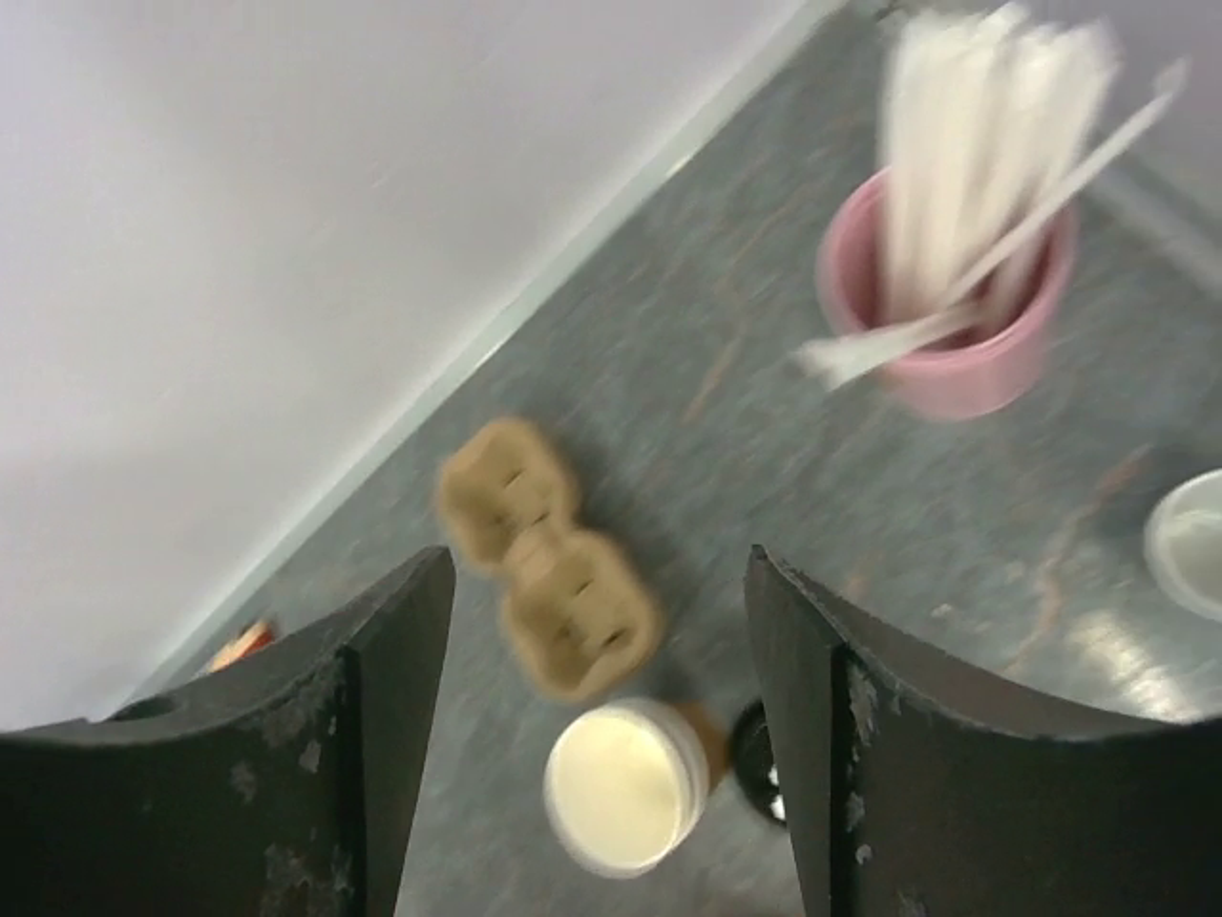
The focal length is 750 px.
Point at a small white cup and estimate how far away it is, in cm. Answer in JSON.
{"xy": [1186, 520], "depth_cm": 35.7}
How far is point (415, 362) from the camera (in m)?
0.664
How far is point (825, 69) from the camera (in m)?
0.549
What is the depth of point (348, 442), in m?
0.702
